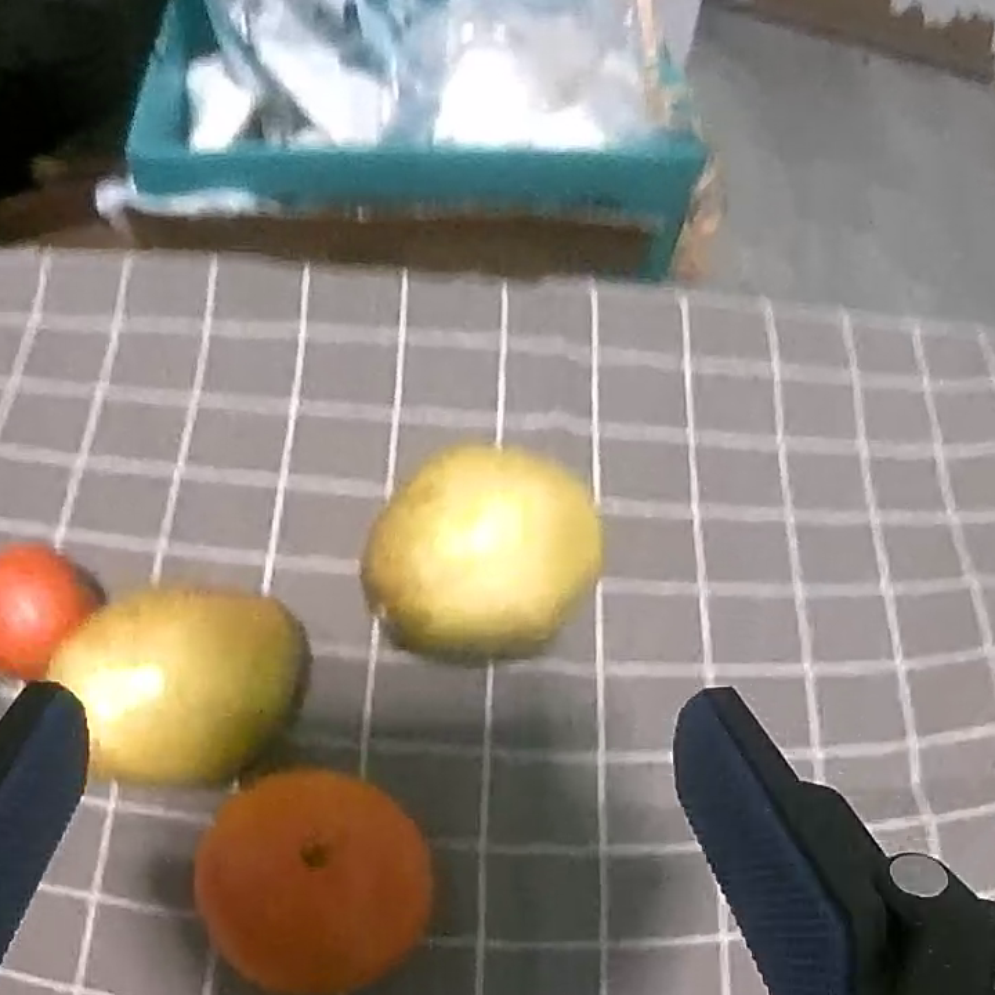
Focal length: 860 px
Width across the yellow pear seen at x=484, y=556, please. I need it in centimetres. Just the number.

6.6

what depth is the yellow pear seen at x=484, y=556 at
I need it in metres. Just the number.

0.248

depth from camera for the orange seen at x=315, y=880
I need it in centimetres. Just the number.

19.8

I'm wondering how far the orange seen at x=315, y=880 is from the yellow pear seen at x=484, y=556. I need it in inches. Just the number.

4.1

